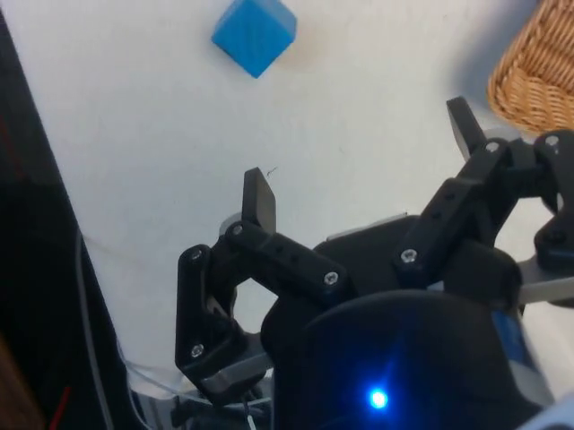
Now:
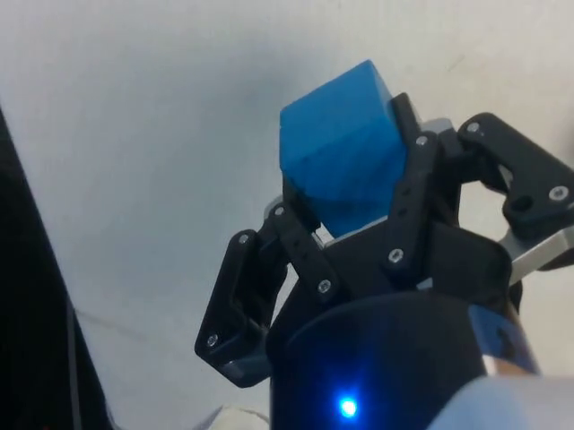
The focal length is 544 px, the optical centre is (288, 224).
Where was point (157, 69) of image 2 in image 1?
[135, 38]
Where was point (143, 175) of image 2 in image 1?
[131, 124]
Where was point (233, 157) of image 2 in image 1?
[197, 105]
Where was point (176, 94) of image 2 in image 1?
[150, 57]
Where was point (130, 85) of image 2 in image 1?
[117, 52]
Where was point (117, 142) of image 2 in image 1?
[111, 99]
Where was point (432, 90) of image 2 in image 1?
[336, 42]
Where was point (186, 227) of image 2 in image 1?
[168, 168]
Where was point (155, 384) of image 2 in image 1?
[156, 316]
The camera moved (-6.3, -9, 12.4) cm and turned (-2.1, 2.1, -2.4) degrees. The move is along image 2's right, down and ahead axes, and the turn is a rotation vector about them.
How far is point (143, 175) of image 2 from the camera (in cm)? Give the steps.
In image 1: (131, 124)
Lens distortion: small
Without the rotation = (131, 124) rotated by (2.1, -2.1, 2.4) degrees = (113, 95)
Disparity in y = 95 - 175 = -80 px
Pixels from centre = 95 - 224 = -129 px
Depth = (focal length * move down - pixels from centre * move ahead) / disparity = (544 * (-9) - (-129) * 12.4) / (-80) = (-4896 - (-1599.6)) / (-80) = -3296.4 / (-80) = 41.2 cm
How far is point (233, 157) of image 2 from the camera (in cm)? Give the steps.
In image 1: (197, 105)
Lens distortion: small
Without the rotation = (197, 105) rotated by (2.1, -2.1, 2.4) degrees = (181, 79)
Disparity in y = 79 - 157 = -78 px
Pixels from centre = 79 - 224 = -145 px
Depth = (focal length * move down - pixels from centre * move ahead) / disparity = (544 * (-9) - (-145) * 12.4) / (-78) = (-4896 - (-1798)) / (-78) = -3098 / (-78) = 39.7 cm
